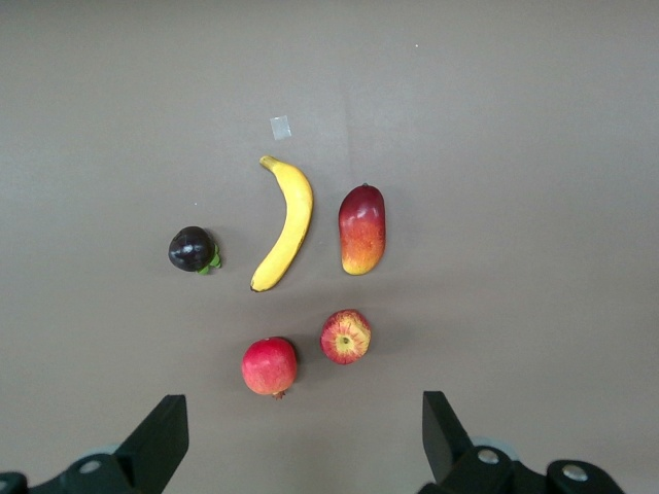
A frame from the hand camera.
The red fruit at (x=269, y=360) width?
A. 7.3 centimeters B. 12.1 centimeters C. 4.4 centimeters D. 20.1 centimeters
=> A
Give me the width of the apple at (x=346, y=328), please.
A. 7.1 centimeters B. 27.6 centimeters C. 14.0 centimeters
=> A
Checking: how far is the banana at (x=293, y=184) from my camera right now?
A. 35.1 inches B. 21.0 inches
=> B
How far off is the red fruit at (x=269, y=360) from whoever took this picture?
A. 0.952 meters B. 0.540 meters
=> B
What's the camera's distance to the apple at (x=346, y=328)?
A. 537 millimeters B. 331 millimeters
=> A
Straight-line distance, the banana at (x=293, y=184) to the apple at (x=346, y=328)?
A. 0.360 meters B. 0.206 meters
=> B
